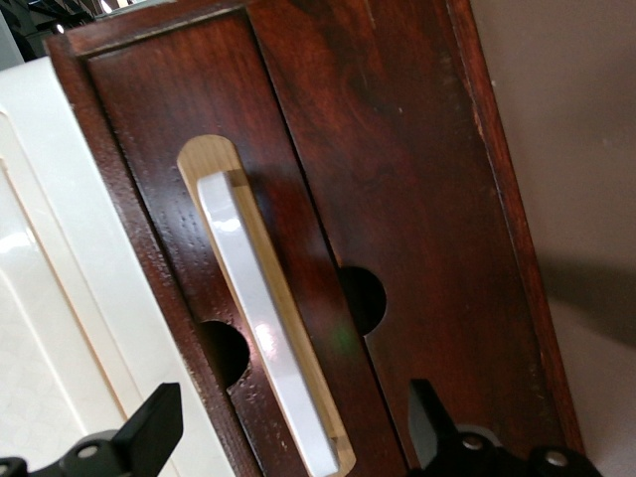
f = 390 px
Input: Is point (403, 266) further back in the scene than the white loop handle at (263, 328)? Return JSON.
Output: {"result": true}
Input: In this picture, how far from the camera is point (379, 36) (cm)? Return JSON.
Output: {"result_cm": 19.6}
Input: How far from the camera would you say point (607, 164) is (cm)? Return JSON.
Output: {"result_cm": 15.9}
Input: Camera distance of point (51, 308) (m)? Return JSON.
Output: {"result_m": 0.198}
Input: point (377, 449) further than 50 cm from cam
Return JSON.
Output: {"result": false}
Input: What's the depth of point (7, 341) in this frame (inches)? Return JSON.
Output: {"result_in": 7.8}
